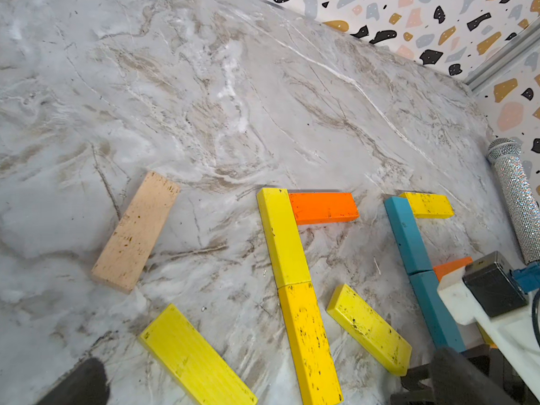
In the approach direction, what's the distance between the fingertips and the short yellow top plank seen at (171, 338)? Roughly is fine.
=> About 0.09 m.
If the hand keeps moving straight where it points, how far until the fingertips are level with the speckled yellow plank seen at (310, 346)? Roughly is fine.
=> About 0.11 m.
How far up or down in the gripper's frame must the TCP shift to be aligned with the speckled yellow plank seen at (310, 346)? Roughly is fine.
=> Down: 0.13 m.
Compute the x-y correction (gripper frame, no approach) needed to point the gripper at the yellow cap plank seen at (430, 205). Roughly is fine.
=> Right: 0.24 m, then down: 0.12 m.
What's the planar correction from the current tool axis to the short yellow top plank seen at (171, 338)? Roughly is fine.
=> Left: 0.06 m, then down: 0.09 m.
